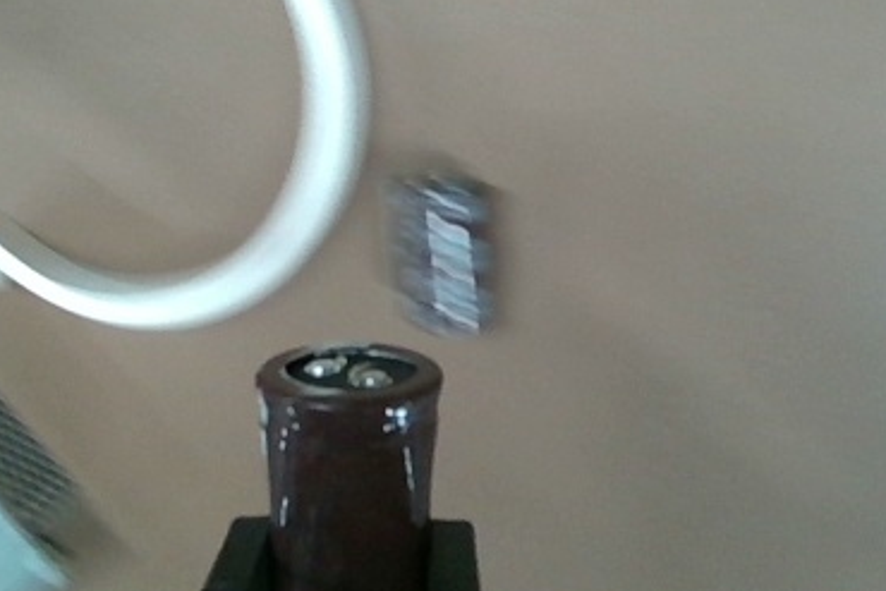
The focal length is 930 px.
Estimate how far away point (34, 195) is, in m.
0.347
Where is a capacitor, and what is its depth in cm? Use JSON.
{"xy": [348, 410], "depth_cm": 14.5}
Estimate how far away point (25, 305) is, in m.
0.362
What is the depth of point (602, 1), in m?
0.292
